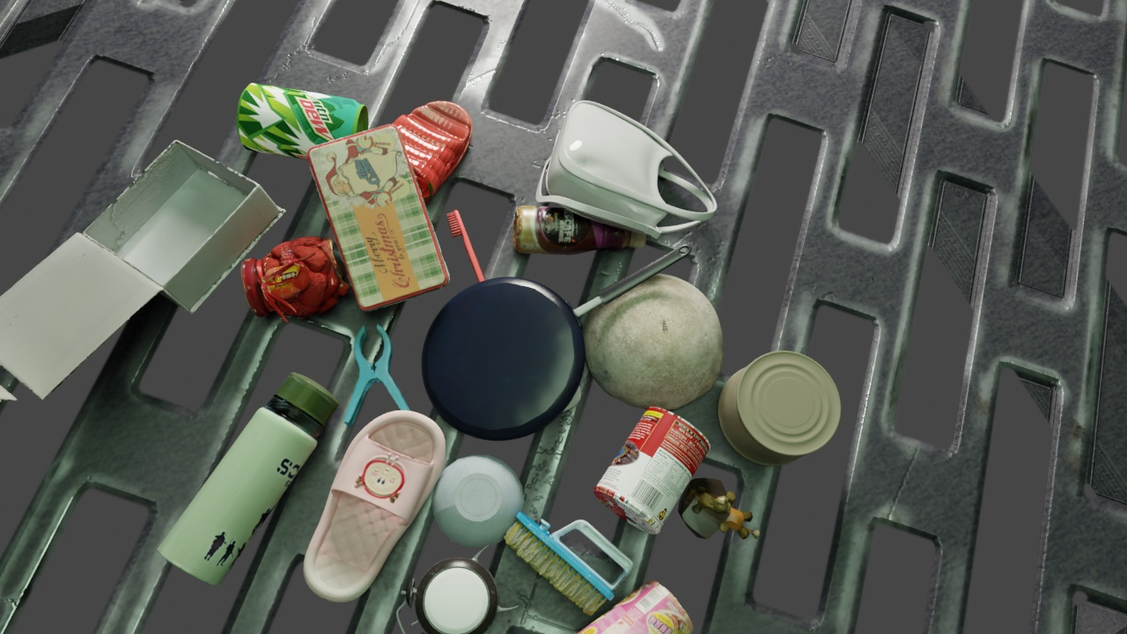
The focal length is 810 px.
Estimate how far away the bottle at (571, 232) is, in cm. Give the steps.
Opposite edges: (513, 236), (646, 236)
Physical span parallel to the image plane ≈ 16.8 cm
Span in the image = 646 - 513 = 133 px
Distance = focal length * physical span / span in the image = 810 * 16.8 / 133 = 102.3 cm
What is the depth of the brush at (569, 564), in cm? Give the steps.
Opposite edges: (516, 514), (614, 596)
Physical span parallel to the image plane ≈ 14.2 cm
Span in the image = sqrt((614 - 516)^2 + (596 - 514)^2) = 128 px
Distance = focal length * physical span / span in the image = 810 * 14.2 / 128 = 89.9 cm
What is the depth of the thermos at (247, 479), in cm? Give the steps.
Opposite edges: (319, 384), (184, 572)
Physical span parallel to the image plane ≈ 25.3 cm
Span in the image = sqrt((319 - 184)^2 + (572 - 384)^2) = 231 px
Distance = focal length * physical span / span in the image = 810 * 25.3 / 231 = 88.7 cm
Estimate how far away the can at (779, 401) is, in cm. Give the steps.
Opposite edges: (718, 408), (841, 408)
Physical span parallel to the image plane ≈ 14.7 cm
Span in the image = 841 - 718 = 123 px
Distance = focal length * physical span / span in the image = 810 * 14.7 / 123 = 96.8 cm
